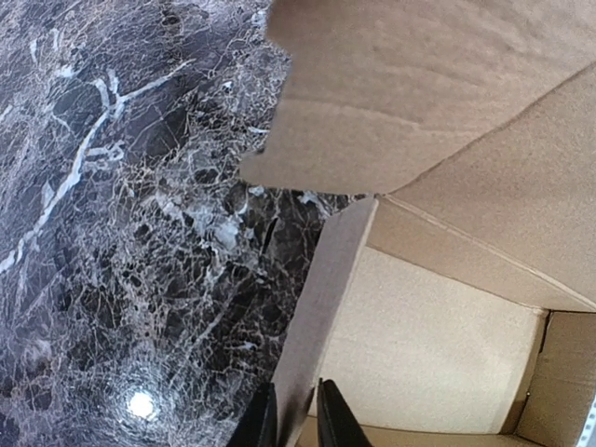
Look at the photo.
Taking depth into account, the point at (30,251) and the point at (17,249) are 9 mm apart.
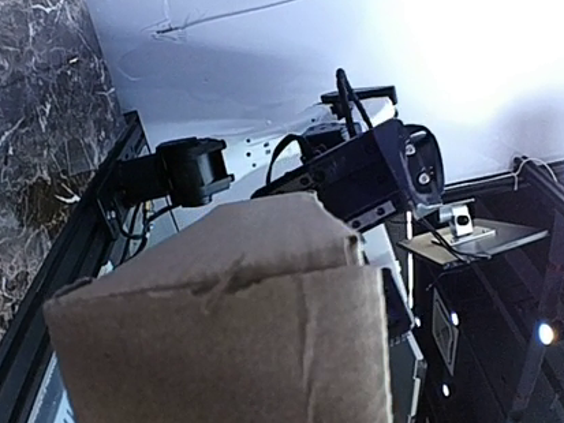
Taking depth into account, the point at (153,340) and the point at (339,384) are 29 mm apart.
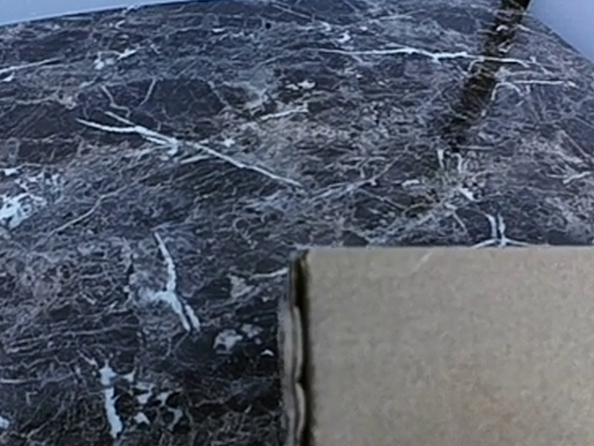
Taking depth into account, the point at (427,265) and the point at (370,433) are 28 mm apart.
